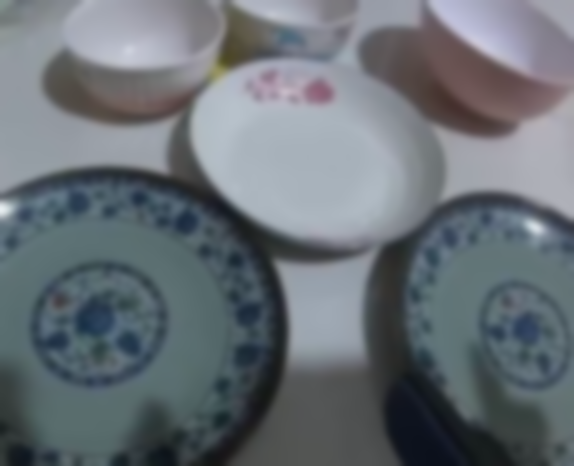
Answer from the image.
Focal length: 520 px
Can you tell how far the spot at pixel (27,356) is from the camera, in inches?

9.4

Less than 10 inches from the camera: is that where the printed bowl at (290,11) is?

no

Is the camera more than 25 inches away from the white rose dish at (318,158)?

no

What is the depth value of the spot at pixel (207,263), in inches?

11.3

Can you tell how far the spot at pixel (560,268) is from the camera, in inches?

13.1

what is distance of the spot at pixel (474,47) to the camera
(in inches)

13.5

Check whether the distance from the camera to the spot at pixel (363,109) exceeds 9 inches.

yes

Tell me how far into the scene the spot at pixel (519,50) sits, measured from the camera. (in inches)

17.5

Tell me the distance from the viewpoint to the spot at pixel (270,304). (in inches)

10.5

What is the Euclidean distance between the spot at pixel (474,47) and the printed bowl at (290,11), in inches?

7.0

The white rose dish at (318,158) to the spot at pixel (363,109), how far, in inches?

2.4

